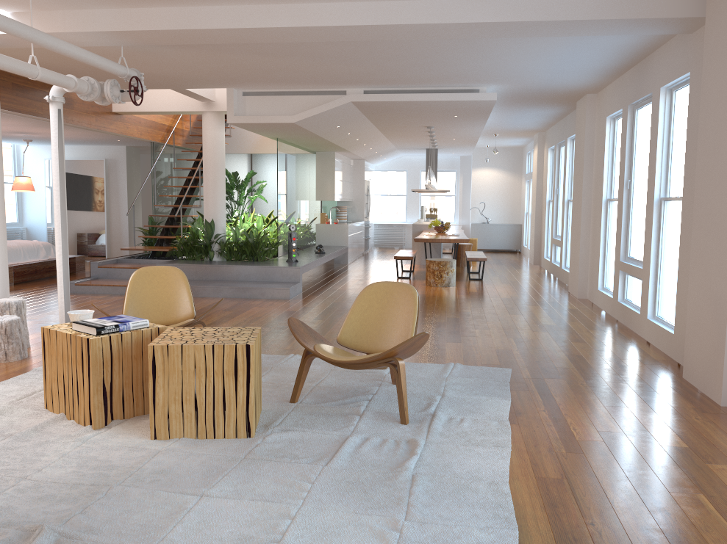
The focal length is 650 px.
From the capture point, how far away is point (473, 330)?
653cm

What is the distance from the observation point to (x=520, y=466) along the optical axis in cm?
317

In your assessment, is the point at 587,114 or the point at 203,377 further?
the point at 587,114

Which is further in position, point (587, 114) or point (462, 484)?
point (587, 114)

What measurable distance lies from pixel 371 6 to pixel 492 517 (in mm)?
3851

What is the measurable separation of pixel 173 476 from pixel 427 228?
419 inches

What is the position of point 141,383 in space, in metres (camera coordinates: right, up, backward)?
(-1.30, -0.66, -3.83)

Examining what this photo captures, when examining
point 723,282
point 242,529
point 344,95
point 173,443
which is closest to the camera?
point 242,529

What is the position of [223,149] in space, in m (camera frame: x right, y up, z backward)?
(-2.10, 1.83, -9.75)

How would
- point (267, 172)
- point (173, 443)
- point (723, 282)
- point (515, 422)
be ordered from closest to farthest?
point (173, 443), point (515, 422), point (723, 282), point (267, 172)

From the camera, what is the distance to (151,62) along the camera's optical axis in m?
6.82

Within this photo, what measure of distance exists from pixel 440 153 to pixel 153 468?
14637 mm

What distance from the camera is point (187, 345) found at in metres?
3.43

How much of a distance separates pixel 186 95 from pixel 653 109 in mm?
5948

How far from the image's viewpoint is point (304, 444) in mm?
3429

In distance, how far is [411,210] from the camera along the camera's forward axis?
18104 mm

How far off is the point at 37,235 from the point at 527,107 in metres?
10.2

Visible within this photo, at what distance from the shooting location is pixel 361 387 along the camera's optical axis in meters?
4.43

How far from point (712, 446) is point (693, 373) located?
1.28m

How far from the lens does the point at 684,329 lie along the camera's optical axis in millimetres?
5160

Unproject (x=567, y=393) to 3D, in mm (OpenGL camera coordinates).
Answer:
(1384, -822, -4410)

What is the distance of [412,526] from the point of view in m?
2.55

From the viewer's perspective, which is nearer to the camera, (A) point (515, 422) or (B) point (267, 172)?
(A) point (515, 422)
